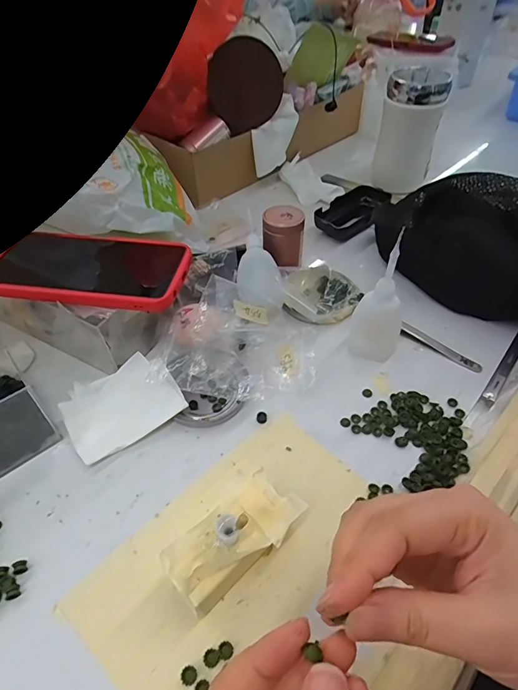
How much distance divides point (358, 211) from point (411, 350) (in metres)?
0.245

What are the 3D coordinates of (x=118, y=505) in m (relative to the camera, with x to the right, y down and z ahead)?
(-0.101, 0.115, 0.294)

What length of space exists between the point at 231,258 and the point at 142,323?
114 mm

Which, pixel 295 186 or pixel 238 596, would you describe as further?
pixel 295 186

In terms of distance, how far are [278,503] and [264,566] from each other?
0.146 ft

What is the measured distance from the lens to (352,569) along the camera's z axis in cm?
15.9

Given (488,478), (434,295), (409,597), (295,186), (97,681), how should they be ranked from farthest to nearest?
1. (295,186)
2. (434,295)
3. (488,478)
4. (97,681)
5. (409,597)

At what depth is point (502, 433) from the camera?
323 mm

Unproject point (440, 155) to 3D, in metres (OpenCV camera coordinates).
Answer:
(0.454, -0.474, 1.016)

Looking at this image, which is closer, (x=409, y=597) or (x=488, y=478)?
(x=409, y=597)

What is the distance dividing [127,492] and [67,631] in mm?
86

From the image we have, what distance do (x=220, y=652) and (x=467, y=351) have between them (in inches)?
12.28

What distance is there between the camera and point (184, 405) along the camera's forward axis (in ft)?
1.100

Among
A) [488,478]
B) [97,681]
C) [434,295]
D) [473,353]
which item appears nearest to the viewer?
[97,681]

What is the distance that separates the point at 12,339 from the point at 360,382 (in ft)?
1.114

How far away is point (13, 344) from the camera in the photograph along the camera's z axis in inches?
15.52

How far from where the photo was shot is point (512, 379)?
14.33 inches

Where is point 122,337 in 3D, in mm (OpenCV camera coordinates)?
(-119, -7, 354)

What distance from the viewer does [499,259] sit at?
0.367 m

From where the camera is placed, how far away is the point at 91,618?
9.78 inches

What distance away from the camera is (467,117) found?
0.895 metres

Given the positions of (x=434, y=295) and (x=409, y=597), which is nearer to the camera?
(x=409, y=597)

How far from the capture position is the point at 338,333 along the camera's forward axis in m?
0.376
